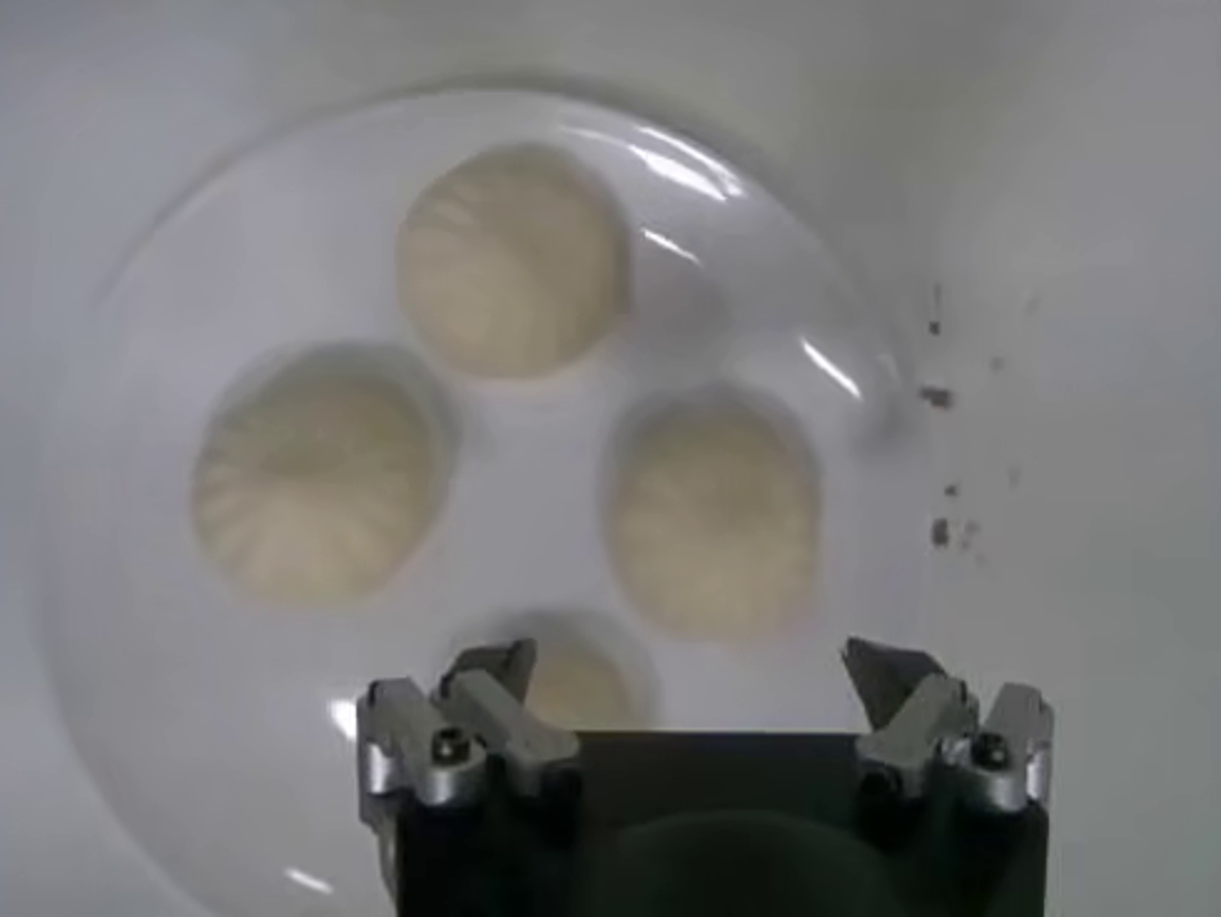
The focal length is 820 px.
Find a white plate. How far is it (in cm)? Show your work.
Location: (205, 684)
Opposite edges: (46, 635), (873, 314)
Span in the image = sqrt((873 - 46)^2 + (635 - 314)^2) = 887 px
Real span ≈ 31.6 cm
Distance = focal length * real span / span in the image = 820 * 31.6 / 887 = 29.2 cm
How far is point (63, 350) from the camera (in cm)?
29.3
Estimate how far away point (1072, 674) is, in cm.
33.2
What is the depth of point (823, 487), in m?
0.30
